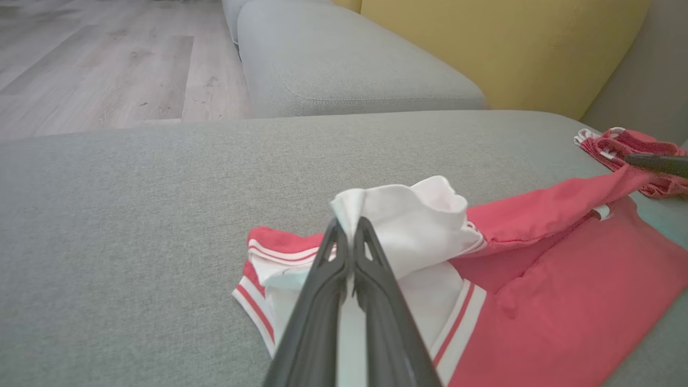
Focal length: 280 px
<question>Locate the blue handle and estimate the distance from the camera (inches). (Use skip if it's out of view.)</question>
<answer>skip</answer>
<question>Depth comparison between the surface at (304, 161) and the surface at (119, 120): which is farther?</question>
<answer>It's the surface at (119, 120).</answer>
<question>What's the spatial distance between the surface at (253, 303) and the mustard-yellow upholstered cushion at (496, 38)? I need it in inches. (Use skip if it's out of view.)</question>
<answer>Estimated: 34 inches.</answer>
